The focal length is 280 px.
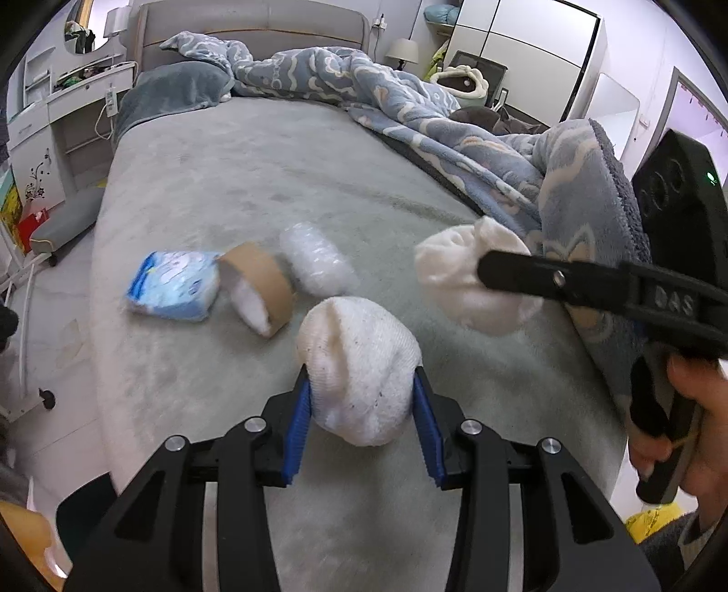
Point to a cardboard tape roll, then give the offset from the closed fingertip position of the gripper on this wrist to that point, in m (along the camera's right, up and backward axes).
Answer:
(262, 285), offset (-0.052, 0.043, -0.011)

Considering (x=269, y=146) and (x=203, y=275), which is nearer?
(x=203, y=275)

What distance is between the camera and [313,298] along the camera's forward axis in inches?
7.65

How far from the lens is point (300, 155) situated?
0.373 meters

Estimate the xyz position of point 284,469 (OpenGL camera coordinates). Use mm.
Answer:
(-20, -44, -62)

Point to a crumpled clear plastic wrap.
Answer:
[316, 260]

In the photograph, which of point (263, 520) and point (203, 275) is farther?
point (203, 275)

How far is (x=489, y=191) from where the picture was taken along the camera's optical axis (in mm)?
341

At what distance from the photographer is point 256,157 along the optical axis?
0.344 metres

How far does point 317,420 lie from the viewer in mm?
102

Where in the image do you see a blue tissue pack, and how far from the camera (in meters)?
(171, 285), 0.160 meters

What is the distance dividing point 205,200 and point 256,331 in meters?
0.185

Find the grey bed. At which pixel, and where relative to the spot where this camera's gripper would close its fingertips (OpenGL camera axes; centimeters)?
(273, 182), offset (-10.4, 17.6, -16.9)

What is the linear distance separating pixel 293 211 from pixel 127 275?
0.172 meters

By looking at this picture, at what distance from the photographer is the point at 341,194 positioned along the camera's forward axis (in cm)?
30.5

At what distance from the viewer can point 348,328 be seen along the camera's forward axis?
0.347ft

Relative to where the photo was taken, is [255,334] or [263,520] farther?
[255,334]

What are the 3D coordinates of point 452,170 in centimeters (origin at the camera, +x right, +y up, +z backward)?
(14.1, 20.2, -38.2)

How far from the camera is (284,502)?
0.106 meters

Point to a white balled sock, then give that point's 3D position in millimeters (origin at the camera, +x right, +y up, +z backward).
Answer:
(360, 364), at (0, -23, -99)

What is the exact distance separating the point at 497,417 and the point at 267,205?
0.911 feet

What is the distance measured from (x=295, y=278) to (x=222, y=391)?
0.325 feet
